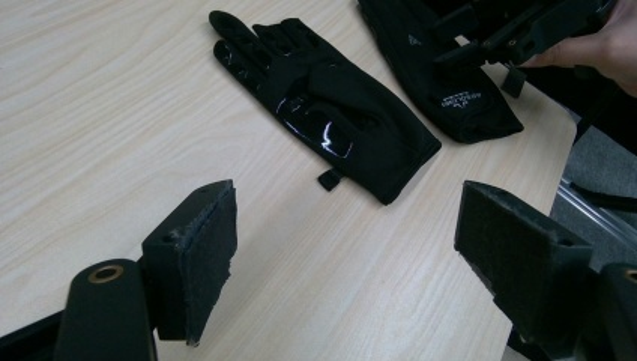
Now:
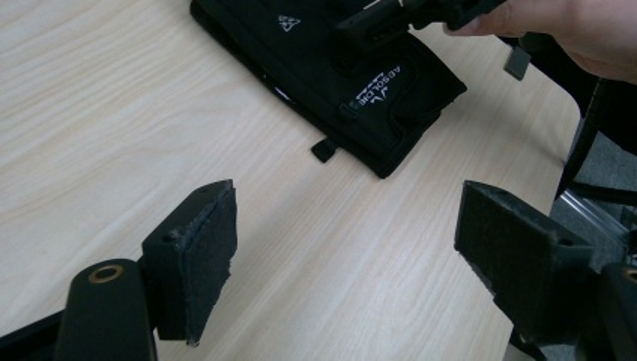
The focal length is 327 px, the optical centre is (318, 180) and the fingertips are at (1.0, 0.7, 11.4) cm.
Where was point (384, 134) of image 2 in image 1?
[386, 164]
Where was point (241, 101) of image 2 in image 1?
[255, 128]
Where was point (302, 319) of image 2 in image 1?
[312, 323]
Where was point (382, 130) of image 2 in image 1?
[385, 160]
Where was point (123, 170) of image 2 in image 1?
[155, 192]
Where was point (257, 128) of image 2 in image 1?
[270, 151]
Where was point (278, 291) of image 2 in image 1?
[291, 297]
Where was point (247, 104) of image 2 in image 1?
[260, 130]
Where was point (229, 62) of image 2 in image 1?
[243, 94]
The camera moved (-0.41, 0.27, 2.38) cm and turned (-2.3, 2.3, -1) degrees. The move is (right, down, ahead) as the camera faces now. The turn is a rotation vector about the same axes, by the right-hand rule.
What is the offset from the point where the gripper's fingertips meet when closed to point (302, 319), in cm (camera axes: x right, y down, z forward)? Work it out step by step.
Same point in image 1: (312, 323)
Lens distortion: small, but the shift is too small to rely on once the turn is undone
Estimated depth ≈ 18.0 cm
Right of the camera = (x - centre x) · depth / focal length = (302 - 318) · 18.0 / 327 = -0.9 cm
Down from the camera = (y - centre y) · depth / focal length = (319 - 180) · 18.0 / 327 = 7.7 cm
Offset = (right, down, depth) - fingertips = (-0.9, 7.7, 18.0) - (1.0, 0.7, 11.4) = (-1.9, 7.0, 6.6) cm
Between the fingers? no
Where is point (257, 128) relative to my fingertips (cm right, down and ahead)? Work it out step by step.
Same point in image 1: (270, 151)
Lens distortion: small
Without the rotation = (270, 151) rotated by (2.3, -2.3, 1) degrees = (257, 137)
Shift in y = 137 - 128 = 9 px, too small to triangulate
Estimated depth ≈ 21.9 cm
Right of the camera = (x - centre x) · depth / focal length = (257 - 318) · 21.9 / 327 = -4.1 cm
Down from the camera = (y - centre y) · depth / focal length = (128 - 180) · 21.9 / 327 = -3.5 cm
Offset = (right, down, depth) - fingertips = (-4.1, -3.5, 21.9) - (1.0, 0.7, 11.4) = (-5.1, -4.2, 10.5) cm
Between the fingers? no
